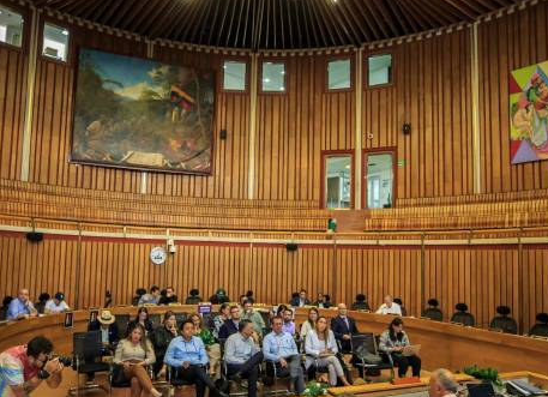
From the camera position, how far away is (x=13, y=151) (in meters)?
11.8

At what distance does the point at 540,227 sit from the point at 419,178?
4.16m

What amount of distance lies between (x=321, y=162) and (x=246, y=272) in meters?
4.10

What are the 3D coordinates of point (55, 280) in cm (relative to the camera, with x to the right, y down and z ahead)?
(-518, 194, 1096)

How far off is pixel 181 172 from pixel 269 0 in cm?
540

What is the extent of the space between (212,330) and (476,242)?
6.23 meters

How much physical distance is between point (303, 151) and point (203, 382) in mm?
9774

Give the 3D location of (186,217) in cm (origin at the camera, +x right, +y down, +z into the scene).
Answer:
(-255, 57, 1363)

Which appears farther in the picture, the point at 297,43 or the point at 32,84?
the point at 297,43

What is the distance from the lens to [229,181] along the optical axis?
14714mm

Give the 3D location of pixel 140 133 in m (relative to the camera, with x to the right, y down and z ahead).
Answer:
(-3.92, -1.89, 13.88)

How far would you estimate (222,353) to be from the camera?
7443 millimetres

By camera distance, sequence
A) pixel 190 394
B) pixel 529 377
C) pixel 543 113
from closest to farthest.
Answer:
pixel 529 377, pixel 190 394, pixel 543 113

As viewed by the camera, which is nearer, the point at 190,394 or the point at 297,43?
the point at 190,394

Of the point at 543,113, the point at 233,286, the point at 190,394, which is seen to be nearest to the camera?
the point at 190,394

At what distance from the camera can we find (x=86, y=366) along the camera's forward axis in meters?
6.48

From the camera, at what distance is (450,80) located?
13.2 meters

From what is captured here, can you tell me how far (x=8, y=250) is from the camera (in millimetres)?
10130

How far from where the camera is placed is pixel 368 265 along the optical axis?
1253cm

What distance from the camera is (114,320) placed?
27.3 ft

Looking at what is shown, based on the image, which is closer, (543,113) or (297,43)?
(543,113)

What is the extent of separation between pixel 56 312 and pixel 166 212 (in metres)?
5.08

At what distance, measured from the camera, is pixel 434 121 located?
43.6 feet
